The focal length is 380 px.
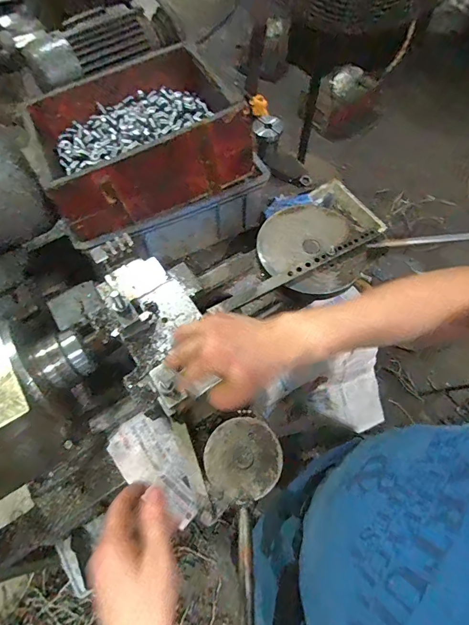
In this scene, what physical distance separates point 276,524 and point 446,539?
0.334 metres

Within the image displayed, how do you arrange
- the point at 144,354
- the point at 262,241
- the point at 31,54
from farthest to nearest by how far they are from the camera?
1. the point at 31,54
2. the point at 262,241
3. the point at 144,354

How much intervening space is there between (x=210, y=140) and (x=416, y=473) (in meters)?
0.564

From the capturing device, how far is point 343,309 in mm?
370

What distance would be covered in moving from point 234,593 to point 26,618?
987 mm

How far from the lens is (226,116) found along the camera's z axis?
61.6cm

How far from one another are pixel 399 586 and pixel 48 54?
1.028 m

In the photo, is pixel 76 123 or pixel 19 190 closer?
pixel 19 190

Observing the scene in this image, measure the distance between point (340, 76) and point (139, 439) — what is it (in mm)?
2067

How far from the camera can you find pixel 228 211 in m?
0.794

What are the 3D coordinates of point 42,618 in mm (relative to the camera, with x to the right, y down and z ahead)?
(-527, 840, 1041)

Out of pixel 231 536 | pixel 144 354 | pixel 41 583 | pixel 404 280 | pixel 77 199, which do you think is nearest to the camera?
pixel 404 280

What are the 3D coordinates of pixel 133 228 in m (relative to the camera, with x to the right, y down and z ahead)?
(-0.188, -0.155, 0.702)

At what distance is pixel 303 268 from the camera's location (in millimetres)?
639

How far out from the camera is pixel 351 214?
0.868m

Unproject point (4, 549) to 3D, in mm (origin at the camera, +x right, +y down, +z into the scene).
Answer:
(-354, 365, 584)

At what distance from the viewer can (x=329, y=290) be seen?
0.634m

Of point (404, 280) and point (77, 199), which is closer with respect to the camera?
point (404, 280)

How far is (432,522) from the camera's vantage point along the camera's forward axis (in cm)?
25.4

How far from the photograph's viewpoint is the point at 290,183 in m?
0.928

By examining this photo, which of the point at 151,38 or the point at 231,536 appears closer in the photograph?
the point at 231,536

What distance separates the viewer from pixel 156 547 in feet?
1.005

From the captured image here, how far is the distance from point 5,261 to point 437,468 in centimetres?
66.5
